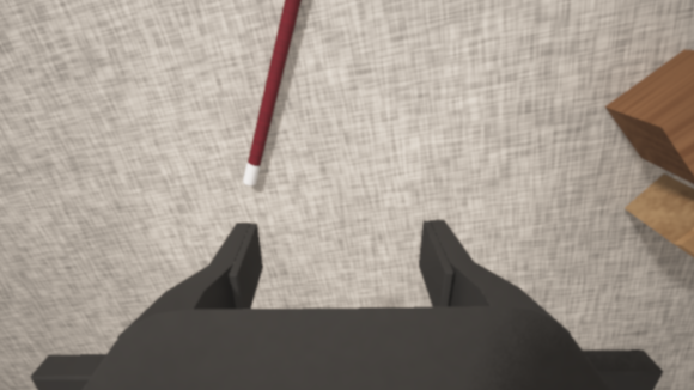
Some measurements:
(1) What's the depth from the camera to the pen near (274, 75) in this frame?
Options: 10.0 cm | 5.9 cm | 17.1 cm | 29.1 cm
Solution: 17.1 cm
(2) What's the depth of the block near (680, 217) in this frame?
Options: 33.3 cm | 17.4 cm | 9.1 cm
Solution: 17.4 cm
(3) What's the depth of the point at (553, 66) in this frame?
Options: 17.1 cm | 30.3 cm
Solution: 17.1 cm
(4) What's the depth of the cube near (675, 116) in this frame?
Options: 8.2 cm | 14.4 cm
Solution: 14.4 cm
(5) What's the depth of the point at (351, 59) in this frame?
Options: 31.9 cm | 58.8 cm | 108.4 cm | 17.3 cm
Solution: 17.3 cm
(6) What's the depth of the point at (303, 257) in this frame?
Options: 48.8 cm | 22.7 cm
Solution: 22.7 cm
